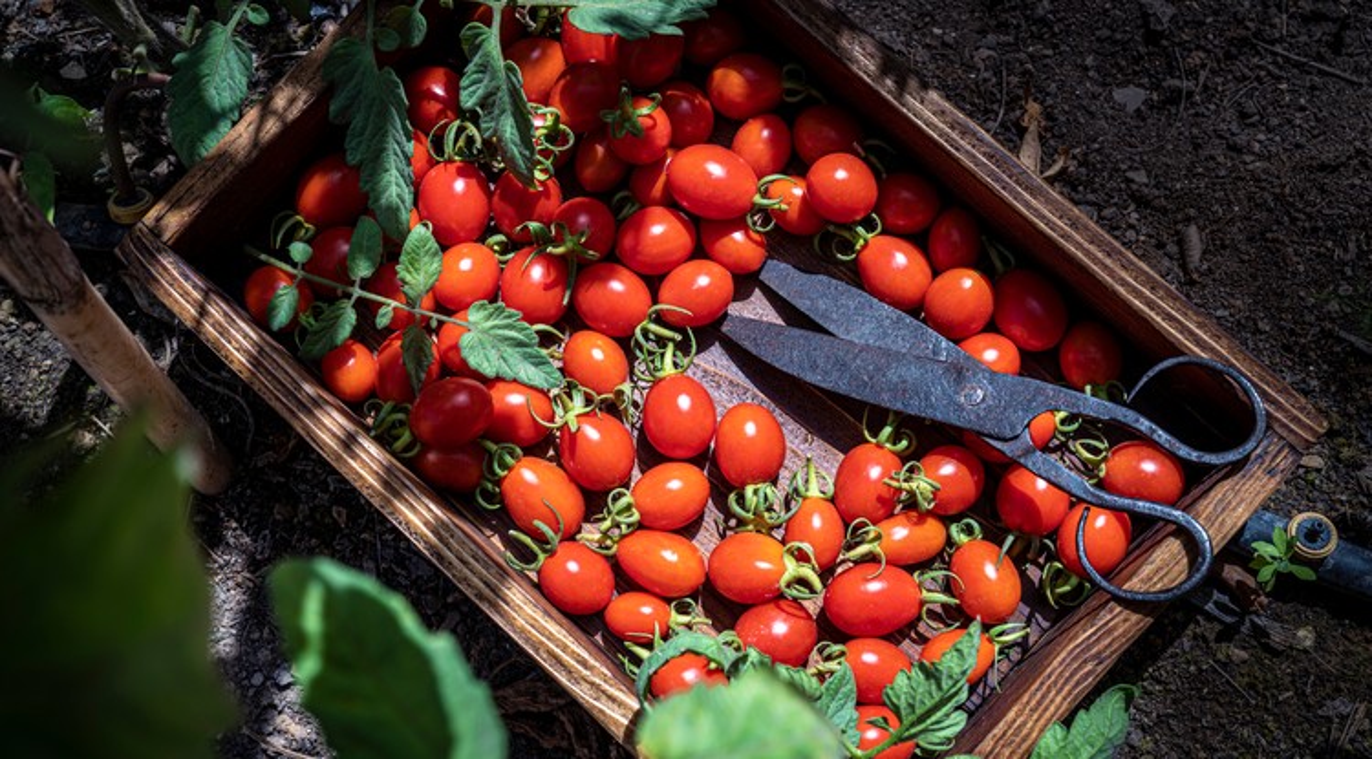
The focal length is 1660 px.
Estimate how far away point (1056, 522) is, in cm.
58.6
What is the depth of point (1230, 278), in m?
0.68
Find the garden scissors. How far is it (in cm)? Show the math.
Location: (970, 395)
Edge pixels: (728, 315), (1208, 534)
Size in pixels = √((1208 − 728)² + (534 − 315)²) = 528 px
True size ≈ 18.4 cm
Distance = focal length × true size ÷ size in pixels = 1660 × 18.4 ÷ 528 = 57.8 cm
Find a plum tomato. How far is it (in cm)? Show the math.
Location: (712, 181)
Edge pixels: (668, 165), (752, 196)
Size in pixels = √((752 − 668)² + (196 − 165)²) = 90 px
True size ≈ 3.2 cm
Distance = focal length × true size ÷ size in pixels = 1660 × 3.2 ÷ 90 = 59.0 cm
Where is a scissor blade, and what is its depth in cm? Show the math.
Location: (875, 374)
Edge pixels: (721, 326), (1021, 425)
Size in pixels = √((1021 − 721)² + (425 − 326)²) = 316 px
True size ≈ 11.0 cm
Distance = focal length × true size ÷ size in pixels = 1660 × 11.0 ÷ 316 = 57.8 cm
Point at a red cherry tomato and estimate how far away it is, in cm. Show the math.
Location: (873, 600)
Edge pixels: (824, 602), (922, 597)
Size in pixels = √((922 − 824)² + (602 − 597)²) = 98 px
True size ≈ 3.4 cm
Distance = focal length × true size ÷ size in pixels = 1660 × 3.4 ÷ 98 = 57.6 cm
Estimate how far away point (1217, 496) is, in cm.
55.3
